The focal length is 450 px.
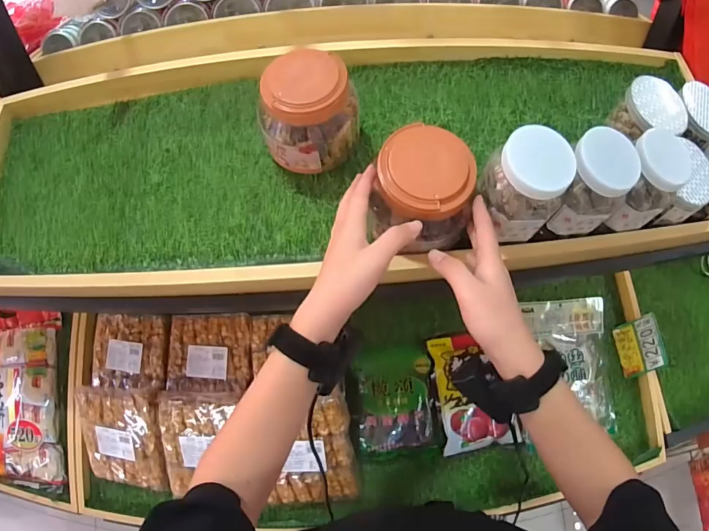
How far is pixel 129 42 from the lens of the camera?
1.955 ft

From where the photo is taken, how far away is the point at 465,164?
0.409 m

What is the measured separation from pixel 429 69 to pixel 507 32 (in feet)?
0.610

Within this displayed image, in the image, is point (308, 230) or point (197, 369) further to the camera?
point (197, 369)

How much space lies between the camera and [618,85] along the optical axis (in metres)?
0.583

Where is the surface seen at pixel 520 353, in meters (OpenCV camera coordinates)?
(0.133, 0.073, 0.339)

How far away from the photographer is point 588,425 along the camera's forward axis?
1.082ft

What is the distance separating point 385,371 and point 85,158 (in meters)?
0.620

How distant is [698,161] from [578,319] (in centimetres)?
47.6

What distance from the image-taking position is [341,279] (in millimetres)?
363

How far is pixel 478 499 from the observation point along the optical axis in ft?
2.366

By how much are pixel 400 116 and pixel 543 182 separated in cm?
25.5

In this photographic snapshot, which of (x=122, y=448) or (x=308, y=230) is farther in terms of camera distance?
(x=122, y=448)

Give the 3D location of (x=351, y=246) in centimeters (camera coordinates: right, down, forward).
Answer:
(-0.3, -1.6, 37.4)

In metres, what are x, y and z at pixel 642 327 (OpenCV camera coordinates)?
(0.595, 0.147, 0.789)

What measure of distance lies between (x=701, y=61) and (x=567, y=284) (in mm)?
538

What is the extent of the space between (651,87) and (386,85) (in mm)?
374

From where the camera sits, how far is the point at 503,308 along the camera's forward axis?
34.4 centimetres

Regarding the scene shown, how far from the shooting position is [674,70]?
57.0 cm

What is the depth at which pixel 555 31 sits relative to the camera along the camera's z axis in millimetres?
633
